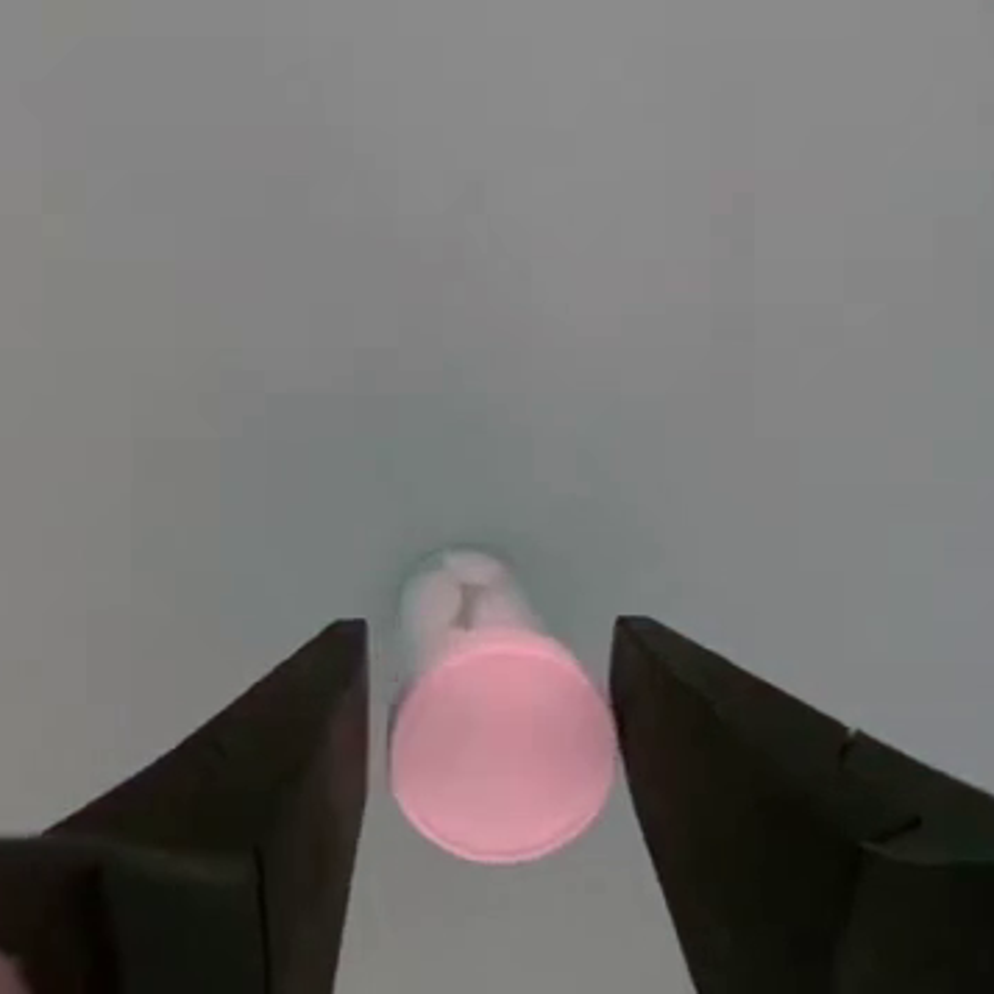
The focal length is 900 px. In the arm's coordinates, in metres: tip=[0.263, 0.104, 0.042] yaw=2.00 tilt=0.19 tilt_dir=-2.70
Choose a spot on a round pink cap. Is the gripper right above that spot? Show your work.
Round pink cap: at (499, 725)
Going straight down, the gripper lands at: (489, 650)
Error right in the picture ≈ -0.001 m
Error up in the picture ≈ -0.004 m
Picture right, in the arm's axes = (cos(yaw), sin(yaw)) = (cos(2.00), sin(2.00)) = (-0.416, 0.909)
Picture up, in the arm's axes = (-sin(yaw), cos(yaw)) = (-0.909, -0.416)
Move = error right * picture right + error up * picture up = -0.001 * (-0.416, 0.909) + (-0.004) * (-0.909, -0.416) = (0.004, 0.001) m
New position = tip + move = (0.263, 0.104) + (0.004, 0.001) = (0.267, 0.105) m
Length of the move = sqrt(0.004^2 + 0.001^2) = 0.004 m
Lined up (within 0.02 m)? 0.004 < 0.02, so yes
